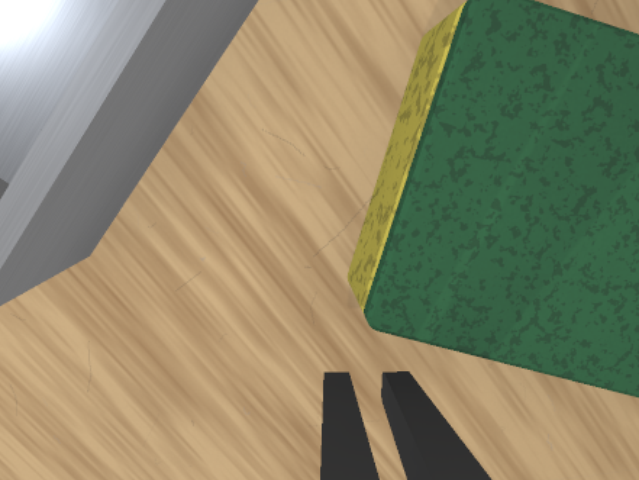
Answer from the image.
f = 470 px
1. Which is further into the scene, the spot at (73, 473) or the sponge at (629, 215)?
spot at (73, 473)
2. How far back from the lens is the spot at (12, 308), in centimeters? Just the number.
13.4
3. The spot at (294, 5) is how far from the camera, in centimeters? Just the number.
12.6
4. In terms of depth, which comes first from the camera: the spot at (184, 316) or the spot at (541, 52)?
spot at (541, 52)
